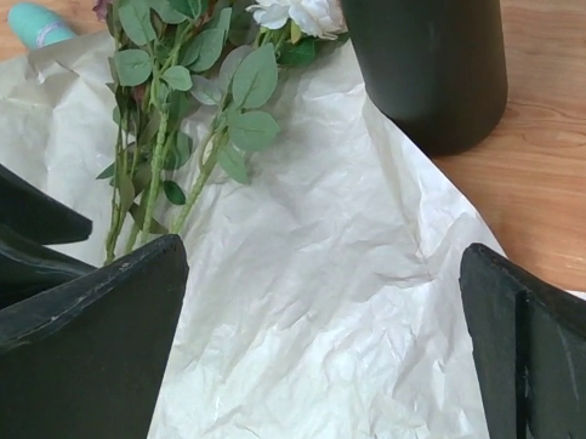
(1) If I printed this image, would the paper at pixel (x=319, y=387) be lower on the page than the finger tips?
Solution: Yes.
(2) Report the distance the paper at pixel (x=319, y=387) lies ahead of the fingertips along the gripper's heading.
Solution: 0.029 meters.
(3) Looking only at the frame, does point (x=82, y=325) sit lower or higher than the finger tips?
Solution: Lower.
